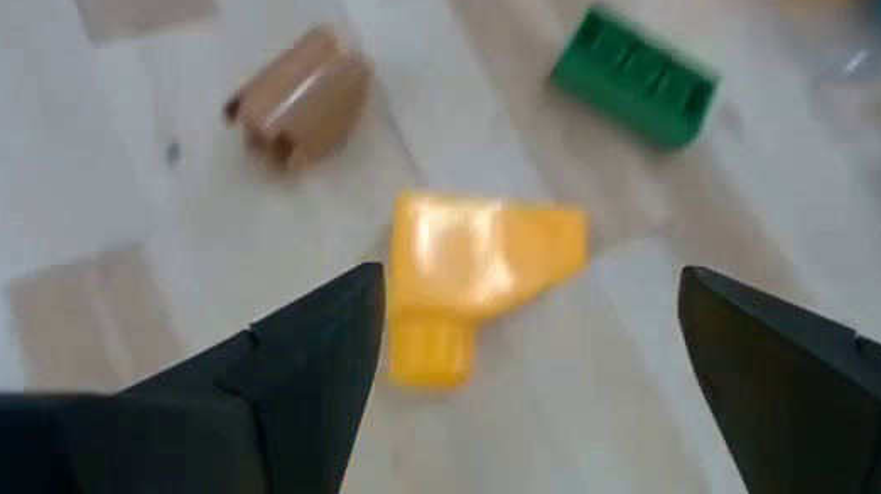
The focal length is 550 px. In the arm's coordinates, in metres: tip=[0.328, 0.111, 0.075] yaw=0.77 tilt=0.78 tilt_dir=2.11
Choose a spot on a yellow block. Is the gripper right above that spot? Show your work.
Yellow block: pixel (475, 284)
Going straight down, the gripper lands at: (473, 330)
Offset right in the image ≈ -0.001 m
Offset up in the image ≈ 0.013 m
Image right, in the arm's axes = (cos(yaw), sin(yaw)) = (cos(0.77), sin(0.77)) = (0.718, 0.696)
Image up, in the arm's axes = (-sin(yaw), cos(yaw)) = (-0.696, 0.718)
Move = offset right × image right + offset up × image up = -0.001 × (0.718, 0.696) + 0.013 × (-0.696, 0.718) = (-0.010, 0.009) m
New position = tip + move = (0.328, 0.111) + (-0.010, 0.009) = (0.318, 0.120) m
Distance to move = √((-0.010)² + 0.009²) = 0.013 m
Lined up (within 0.02 m)? 0.013 < 0.02, so yes
